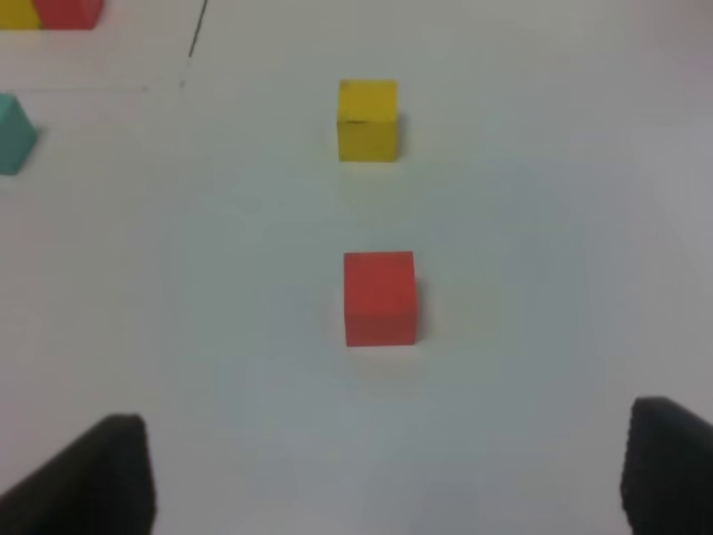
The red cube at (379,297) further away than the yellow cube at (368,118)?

No.

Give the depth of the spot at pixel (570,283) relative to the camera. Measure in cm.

Around 42 centimetres.

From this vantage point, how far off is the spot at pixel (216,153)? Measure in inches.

Around 19 inches.

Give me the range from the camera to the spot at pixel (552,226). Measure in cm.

Around 45 centimetres.

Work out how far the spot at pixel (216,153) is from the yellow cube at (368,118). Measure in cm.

Around 12 centimetres.

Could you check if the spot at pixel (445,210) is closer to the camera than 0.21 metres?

No.

